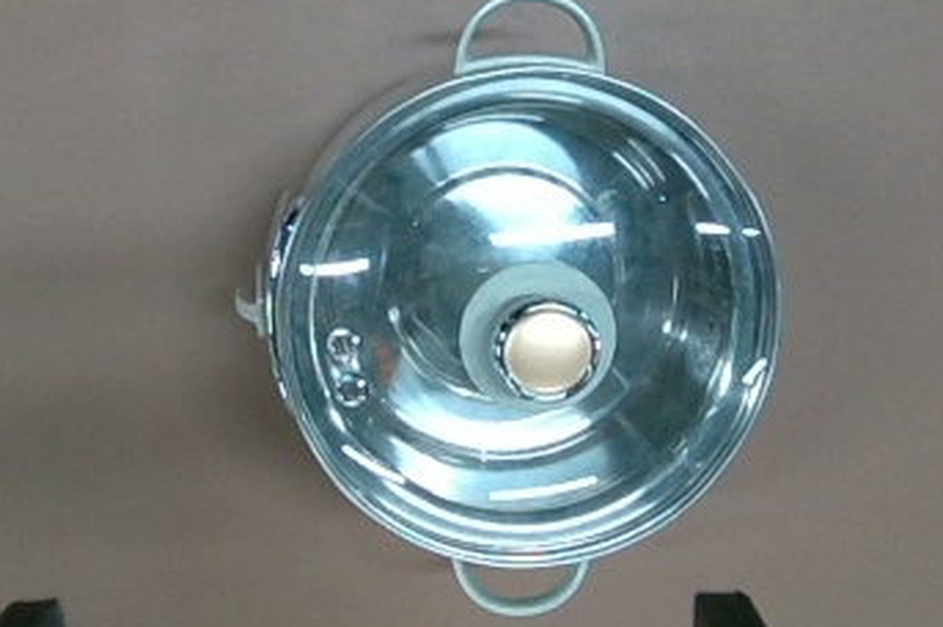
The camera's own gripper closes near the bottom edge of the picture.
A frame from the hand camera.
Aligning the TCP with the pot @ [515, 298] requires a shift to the right.
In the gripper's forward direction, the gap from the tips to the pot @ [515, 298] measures 12 in.
